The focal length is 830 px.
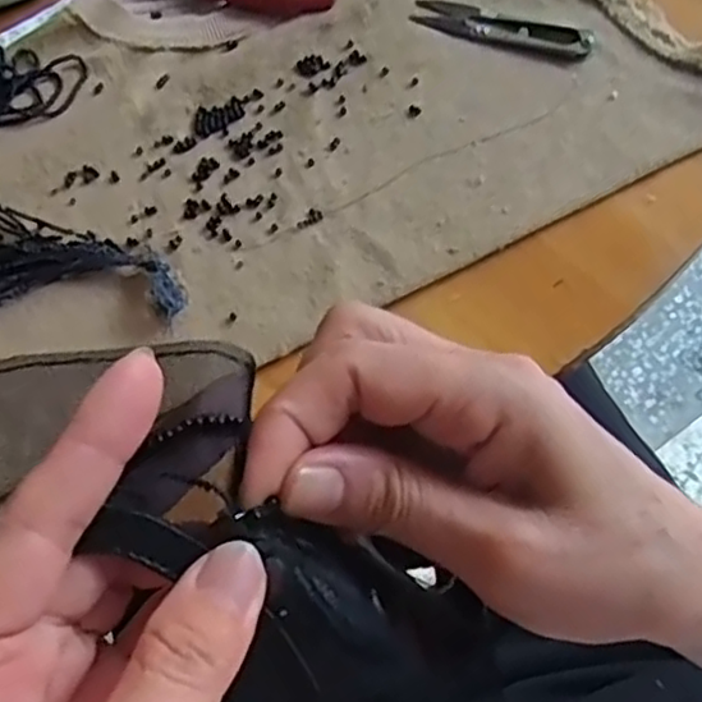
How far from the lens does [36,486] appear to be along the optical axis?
17.0cm

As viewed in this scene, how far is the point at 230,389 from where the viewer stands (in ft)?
0.662

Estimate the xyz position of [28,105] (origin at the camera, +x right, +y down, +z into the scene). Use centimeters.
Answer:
(-18.3, -13.9, 47.7)

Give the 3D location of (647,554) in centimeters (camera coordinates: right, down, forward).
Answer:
(7.1, 4.8, 19.7)

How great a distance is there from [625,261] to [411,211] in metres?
0.112

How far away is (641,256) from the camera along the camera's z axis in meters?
0.428

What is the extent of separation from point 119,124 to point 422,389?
336mm

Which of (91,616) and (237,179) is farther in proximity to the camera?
(237,179)

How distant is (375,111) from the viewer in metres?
0.468

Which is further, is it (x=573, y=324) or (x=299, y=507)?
(x=573, y=324)

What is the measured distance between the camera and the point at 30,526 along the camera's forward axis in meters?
0.168

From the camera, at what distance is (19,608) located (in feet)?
0.544

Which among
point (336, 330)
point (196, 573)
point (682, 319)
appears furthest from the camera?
point (682, 319)

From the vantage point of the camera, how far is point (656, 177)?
1.454 feet

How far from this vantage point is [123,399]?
0.595ft

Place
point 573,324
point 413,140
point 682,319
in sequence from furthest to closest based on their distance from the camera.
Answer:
point 682,319 > point 413,140 > point 573,324

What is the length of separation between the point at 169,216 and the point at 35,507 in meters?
0.296

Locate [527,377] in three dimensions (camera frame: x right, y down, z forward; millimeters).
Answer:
(42, 7, 201)

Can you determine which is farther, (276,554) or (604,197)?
(604,197)

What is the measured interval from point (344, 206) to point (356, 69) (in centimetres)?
9.2

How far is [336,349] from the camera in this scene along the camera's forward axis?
20.3cm

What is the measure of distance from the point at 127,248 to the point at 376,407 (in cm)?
27.6

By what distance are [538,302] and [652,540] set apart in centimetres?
23.2
